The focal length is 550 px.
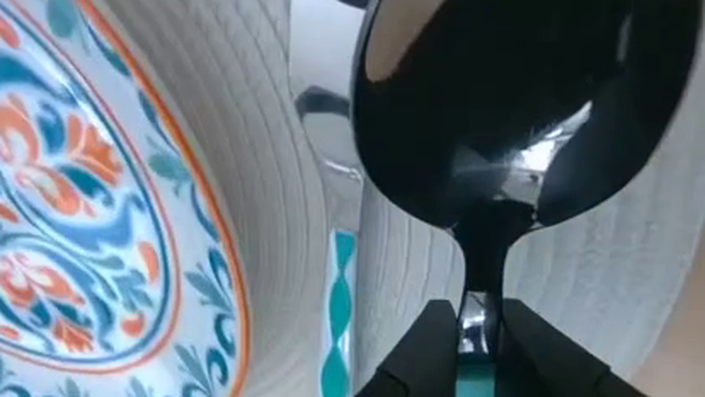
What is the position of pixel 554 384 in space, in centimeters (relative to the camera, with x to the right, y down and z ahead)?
(2.5, 2.3, 6.5)

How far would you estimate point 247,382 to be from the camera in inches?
7.10

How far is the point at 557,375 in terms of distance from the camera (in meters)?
0.067

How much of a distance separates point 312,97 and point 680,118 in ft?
0.230

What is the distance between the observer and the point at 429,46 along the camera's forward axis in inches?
3.42

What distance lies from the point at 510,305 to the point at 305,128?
0.056 metres

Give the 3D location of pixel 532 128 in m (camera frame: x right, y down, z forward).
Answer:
(0.029, -0.011, 0.087)

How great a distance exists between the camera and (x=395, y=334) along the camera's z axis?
0.473ft

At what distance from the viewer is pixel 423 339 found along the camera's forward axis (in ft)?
0.267

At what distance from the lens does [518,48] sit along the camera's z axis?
8.3 centimetres

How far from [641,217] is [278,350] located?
11.0 centimetres

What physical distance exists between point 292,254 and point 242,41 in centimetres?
5.4

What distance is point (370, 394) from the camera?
2.55 inches

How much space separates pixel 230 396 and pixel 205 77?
3.45 inches

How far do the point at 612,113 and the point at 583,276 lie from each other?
1.74 inches

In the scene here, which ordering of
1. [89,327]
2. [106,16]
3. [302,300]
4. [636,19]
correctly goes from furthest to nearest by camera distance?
[89,327], [302,300], [106,16], [636,19]

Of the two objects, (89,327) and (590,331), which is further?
(89,327)

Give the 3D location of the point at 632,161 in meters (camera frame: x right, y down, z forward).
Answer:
(0.048, -0.006, 0.089)

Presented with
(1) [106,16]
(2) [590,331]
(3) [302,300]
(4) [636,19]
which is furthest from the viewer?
(3) [302,300]

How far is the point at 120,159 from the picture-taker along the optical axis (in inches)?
5.43

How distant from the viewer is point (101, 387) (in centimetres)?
19.9

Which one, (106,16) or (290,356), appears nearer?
(106,16)
